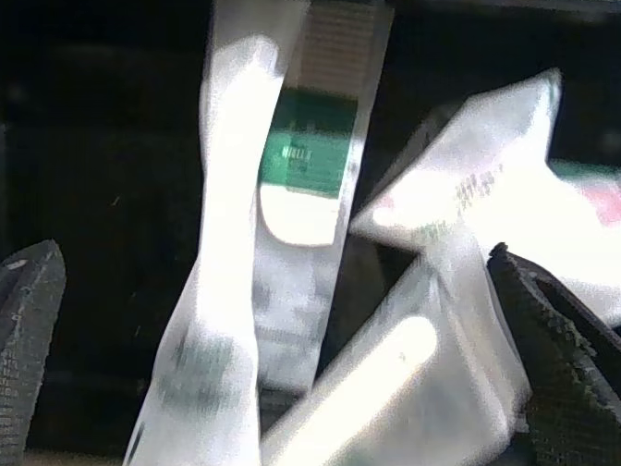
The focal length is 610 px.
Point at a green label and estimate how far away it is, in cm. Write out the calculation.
Location: (305, 153)
Edge pixels: (298, 190), (318, 93)
Size in the image = sqrt((318 - 298)^2 + (190 - 93)^2) = 99 px
Physical size ≈ 2.8 cm
Depth = focal length * physical size / size in the image = 610 * 2.8 / 99 = 17.3 cm
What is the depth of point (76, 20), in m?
0.174
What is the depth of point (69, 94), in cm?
18.0
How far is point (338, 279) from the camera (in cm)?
18.6
